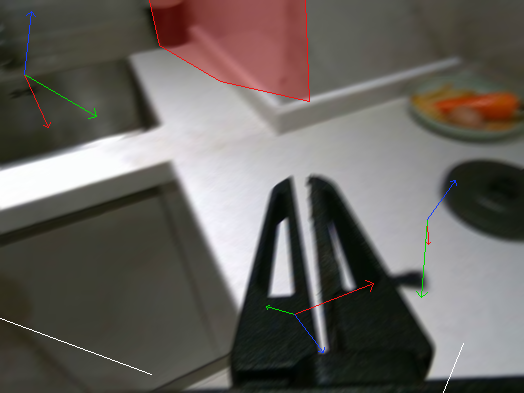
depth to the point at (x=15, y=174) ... 53.4 cm
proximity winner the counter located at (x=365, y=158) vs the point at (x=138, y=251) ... The counter located at (x=365, y=158)
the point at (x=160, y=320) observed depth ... 79.8 cm
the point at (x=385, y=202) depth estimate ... 43.7 cm
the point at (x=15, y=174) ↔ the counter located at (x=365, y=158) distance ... 51.3 cm
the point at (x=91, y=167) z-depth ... 53.7 cm
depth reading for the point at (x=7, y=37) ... 80.5 cm
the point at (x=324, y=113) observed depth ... 58.5 cm
